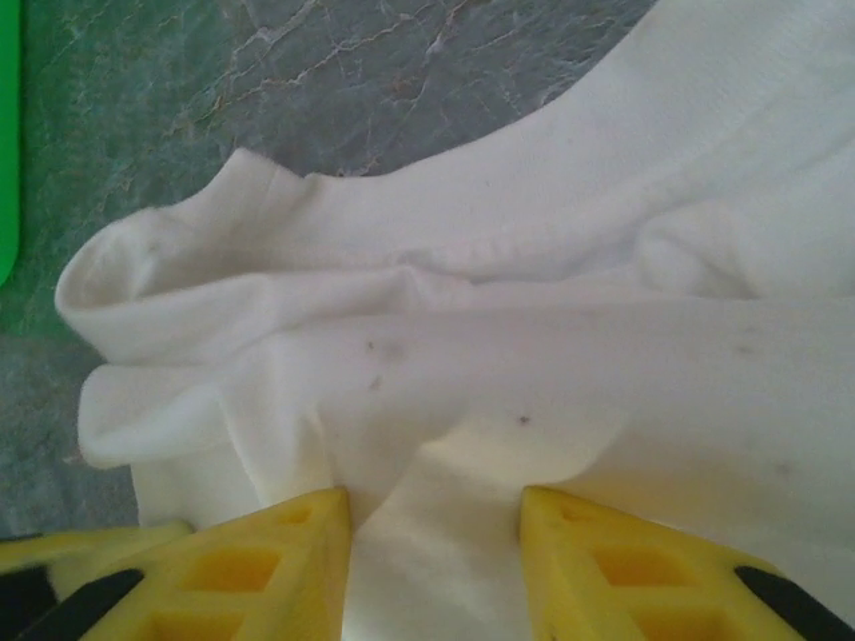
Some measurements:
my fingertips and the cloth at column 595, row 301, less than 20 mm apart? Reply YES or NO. NO
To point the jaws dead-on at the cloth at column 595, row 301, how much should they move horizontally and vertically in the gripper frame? right: 32 mm, up: 30 mm
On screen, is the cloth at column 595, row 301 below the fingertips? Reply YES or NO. NO
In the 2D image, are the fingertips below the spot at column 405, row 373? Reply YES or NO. YES
